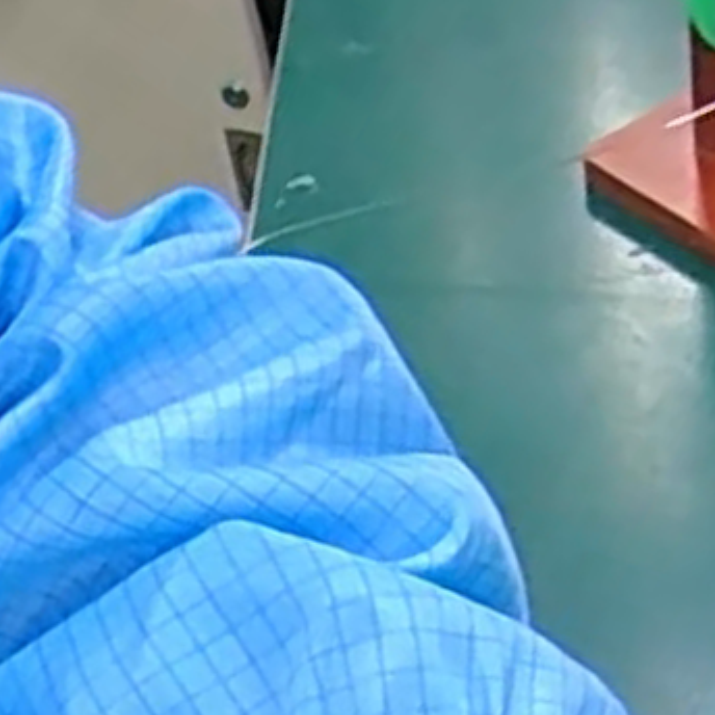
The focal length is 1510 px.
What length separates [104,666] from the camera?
0.211 meters

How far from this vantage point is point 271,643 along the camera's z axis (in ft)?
0.689

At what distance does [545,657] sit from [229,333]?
97 millimetres

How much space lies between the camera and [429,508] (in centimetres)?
23.4

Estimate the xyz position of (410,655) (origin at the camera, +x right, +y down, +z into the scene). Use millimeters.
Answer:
(7, 41, 204)

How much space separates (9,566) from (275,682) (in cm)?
5.8

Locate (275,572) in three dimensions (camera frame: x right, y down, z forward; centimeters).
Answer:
(-1.1, 3.0, 21.2)

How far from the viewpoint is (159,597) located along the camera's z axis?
0.709 feet

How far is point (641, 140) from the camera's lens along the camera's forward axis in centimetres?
41.4

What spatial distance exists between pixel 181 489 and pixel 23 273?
3.03 inches

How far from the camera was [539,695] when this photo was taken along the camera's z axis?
216mm

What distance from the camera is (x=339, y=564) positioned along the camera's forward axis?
0.688 ft

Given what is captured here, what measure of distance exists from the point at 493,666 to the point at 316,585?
0.028 metres

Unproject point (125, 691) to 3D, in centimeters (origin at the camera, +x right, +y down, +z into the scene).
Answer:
(-3.2, 4.6, 20.8)

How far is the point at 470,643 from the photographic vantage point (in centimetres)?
21.1

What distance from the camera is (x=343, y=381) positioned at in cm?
28.0
